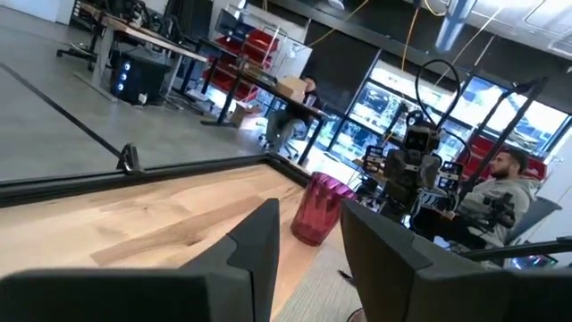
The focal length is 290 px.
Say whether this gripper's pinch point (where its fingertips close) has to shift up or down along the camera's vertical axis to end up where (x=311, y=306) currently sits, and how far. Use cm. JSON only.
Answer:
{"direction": "down", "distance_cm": 16.2}

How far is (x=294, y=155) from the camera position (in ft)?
12.097

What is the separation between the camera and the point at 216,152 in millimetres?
3150

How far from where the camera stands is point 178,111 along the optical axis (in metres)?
3.903

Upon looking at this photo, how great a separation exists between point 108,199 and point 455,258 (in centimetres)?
41.4

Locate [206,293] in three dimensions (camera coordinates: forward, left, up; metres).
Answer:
(0.035, 0.010, -0.016)

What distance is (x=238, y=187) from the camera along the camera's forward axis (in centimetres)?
59.6

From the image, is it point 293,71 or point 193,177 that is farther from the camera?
point 293,71

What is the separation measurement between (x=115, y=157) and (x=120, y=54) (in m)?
1.739

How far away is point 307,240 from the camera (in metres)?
0.509

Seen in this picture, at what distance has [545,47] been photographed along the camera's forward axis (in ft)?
10.499

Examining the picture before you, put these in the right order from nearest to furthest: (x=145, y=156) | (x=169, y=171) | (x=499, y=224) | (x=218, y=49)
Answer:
(x=169, y=171) → (x=499, y=224) → (x=145, y=156) → (x=218, y=49)

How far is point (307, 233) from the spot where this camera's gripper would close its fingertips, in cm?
41.4

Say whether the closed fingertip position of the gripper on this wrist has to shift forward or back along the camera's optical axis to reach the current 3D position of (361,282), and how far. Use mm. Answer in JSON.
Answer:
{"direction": "back", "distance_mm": 23}

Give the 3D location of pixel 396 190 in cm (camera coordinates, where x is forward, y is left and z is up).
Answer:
(70.2, -26.3, -6.2)

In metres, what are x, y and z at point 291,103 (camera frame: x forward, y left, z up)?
(3.765, -0.045, 0.796)

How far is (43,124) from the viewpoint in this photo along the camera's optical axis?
80.93 inches

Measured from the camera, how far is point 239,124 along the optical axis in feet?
15.023

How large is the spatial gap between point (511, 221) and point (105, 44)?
4119mm

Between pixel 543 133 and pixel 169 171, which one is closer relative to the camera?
pixel 169 171

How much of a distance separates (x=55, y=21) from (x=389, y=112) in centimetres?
527.9

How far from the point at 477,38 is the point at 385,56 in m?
1.079

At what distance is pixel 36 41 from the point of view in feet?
11.720

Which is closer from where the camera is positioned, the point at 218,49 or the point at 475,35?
the point at 475,35

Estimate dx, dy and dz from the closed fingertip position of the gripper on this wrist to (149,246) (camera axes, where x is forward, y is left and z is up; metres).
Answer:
(0.226, 0.171, -0.076)

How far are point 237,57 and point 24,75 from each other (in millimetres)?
2340

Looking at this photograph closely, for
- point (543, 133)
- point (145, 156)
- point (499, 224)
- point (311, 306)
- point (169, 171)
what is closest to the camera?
point (311, 306)
